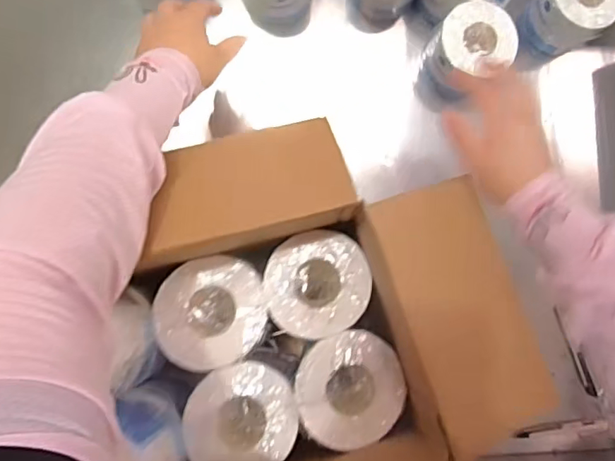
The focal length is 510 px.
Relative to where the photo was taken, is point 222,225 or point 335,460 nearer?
point 222,225

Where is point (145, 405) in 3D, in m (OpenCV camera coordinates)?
(-0.134, 0.145, 0.478)

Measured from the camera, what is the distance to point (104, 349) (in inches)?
12.85

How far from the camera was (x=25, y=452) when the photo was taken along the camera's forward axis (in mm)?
240

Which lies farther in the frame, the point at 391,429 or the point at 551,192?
the point at 391,429

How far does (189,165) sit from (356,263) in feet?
0.57

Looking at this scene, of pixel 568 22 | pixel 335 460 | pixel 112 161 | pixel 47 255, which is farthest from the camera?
pixel 568 22

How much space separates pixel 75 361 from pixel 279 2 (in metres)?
0.51

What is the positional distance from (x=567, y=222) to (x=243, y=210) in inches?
9.79

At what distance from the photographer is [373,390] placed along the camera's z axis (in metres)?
0.48

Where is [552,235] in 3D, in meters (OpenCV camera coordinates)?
(0.189, 0.004, 0.379)

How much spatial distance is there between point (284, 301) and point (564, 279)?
0.794 ft

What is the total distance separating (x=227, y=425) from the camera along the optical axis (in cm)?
48.7

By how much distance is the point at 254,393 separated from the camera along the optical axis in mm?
487

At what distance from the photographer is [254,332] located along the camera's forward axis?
0.49 metres

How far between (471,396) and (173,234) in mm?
247

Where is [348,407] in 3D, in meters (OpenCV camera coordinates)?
(0.039, 0.156, 0.480)

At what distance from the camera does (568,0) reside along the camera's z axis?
1.972ft

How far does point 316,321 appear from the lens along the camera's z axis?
0.48m

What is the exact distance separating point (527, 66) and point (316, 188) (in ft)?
1.77

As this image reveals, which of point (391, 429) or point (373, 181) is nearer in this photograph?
point (391, 429)

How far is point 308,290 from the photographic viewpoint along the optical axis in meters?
0.48

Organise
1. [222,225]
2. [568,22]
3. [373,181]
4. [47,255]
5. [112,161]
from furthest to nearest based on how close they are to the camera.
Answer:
[373,181]
[568,22]
[222,225]
[112,161]
[47,255]
